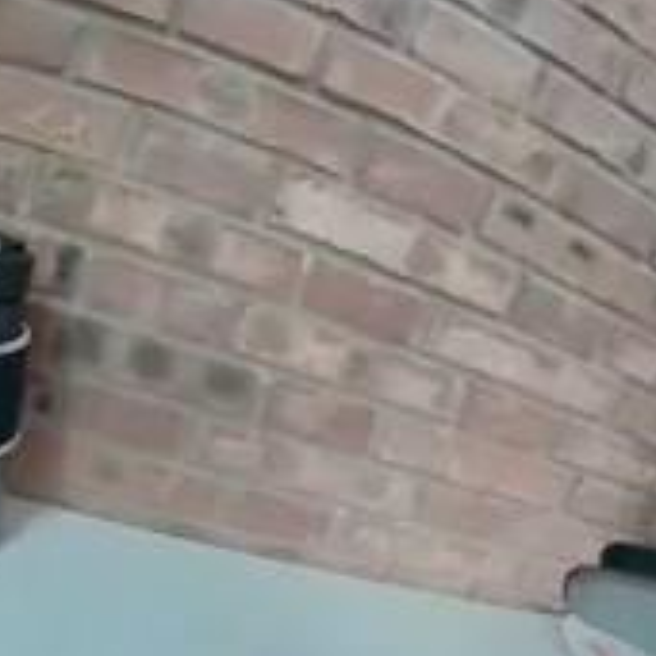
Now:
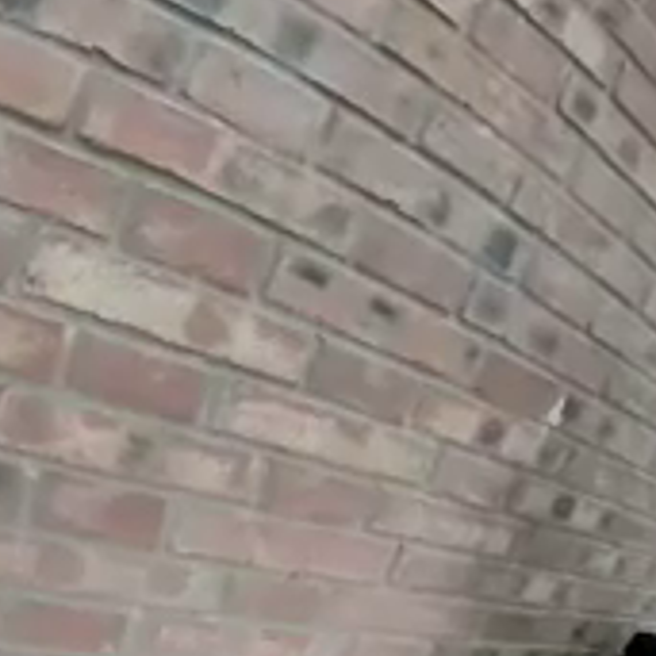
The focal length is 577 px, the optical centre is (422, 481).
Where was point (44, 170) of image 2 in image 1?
[289, 116]
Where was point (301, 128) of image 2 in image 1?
[514, 82]
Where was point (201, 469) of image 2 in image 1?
[411, 387]
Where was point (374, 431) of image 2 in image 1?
[566, 365]
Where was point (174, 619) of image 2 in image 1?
[372, 521]
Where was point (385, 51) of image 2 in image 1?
[589, 12]
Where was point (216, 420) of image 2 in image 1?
[427, 343]
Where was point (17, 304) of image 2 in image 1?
[263, 232]
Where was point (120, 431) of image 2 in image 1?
[345, 348]
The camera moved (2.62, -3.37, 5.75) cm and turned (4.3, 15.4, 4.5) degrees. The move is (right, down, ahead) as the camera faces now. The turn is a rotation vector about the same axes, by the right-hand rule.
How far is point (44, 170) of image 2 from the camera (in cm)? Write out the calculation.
Match in image 1: (289, 116)
Lens distortion: too large to triangulate
Depth ≈ 33.5 cm
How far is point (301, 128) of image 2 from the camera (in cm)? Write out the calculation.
Match in image 1: (514, 82)
Lens distortion: too large to triangulate
Depth ≈ 41.3 cm
